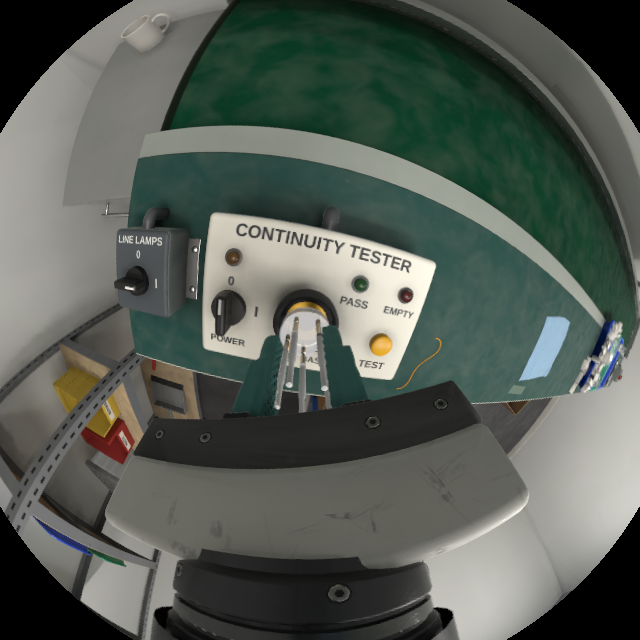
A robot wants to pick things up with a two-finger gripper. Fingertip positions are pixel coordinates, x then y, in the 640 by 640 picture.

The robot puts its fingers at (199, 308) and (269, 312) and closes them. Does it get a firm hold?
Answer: Yes

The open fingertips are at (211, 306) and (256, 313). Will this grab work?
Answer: Yes

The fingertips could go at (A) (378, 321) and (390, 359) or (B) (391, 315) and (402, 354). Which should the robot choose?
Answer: A

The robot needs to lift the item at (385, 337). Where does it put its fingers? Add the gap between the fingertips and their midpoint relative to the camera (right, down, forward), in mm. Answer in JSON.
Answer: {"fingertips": [[360, 354], [399, 331]], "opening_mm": 43, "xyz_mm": [56, 22, 201]}

